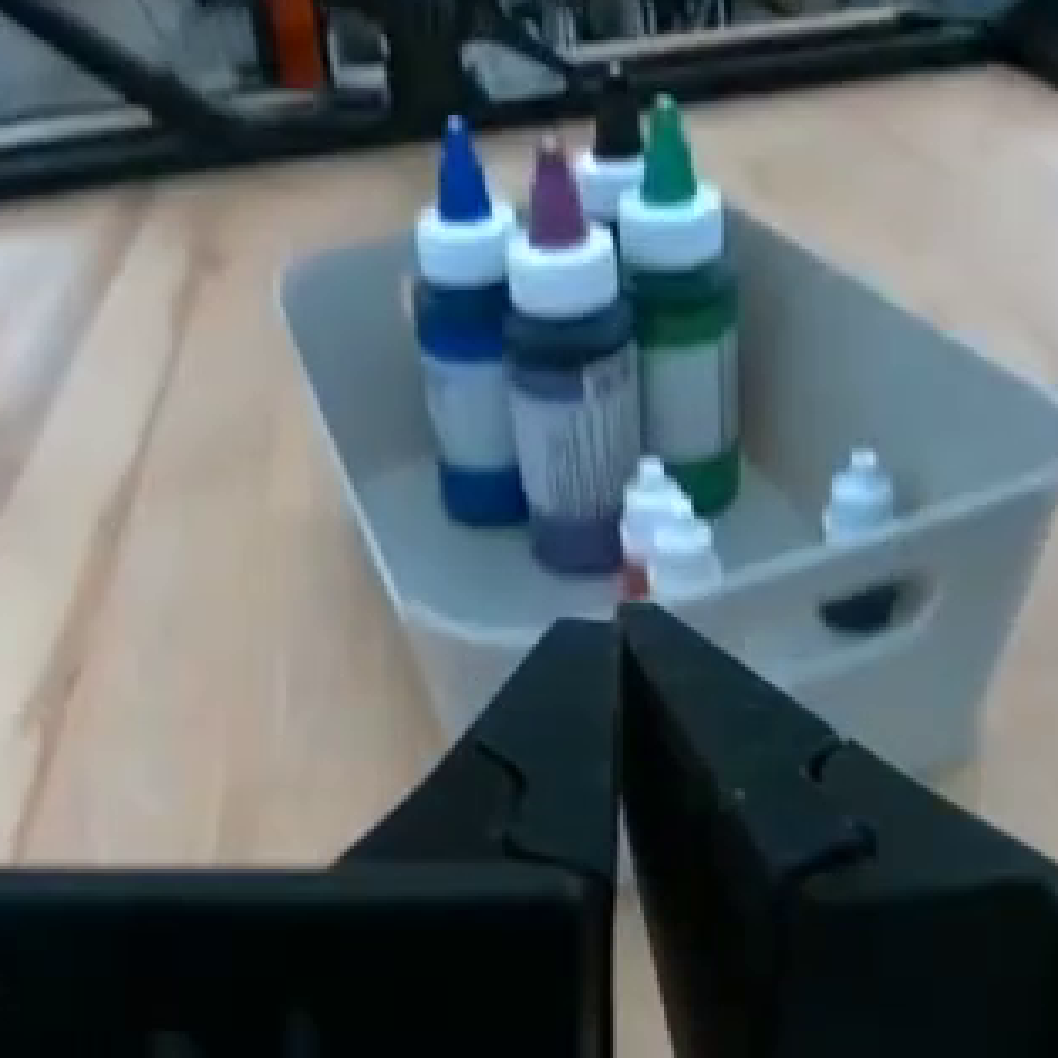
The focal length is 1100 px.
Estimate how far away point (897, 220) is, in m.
0.505
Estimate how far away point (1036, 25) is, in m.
0.674
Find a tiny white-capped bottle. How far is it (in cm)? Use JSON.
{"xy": [864, 503], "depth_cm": 26.3}
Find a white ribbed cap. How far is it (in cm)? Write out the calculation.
Pixel: (564, 281)
Edges: (509, 279), (616, 269)
Size in pixels = sqrt((616 - 509)^2 + (279 - 269)^2) = 107 px
True size: about 2.7 cm
Depth = focal length * true size / size in pixels = 1100 * 2.7 / 107 = 27.8 cm
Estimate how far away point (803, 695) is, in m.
0.214
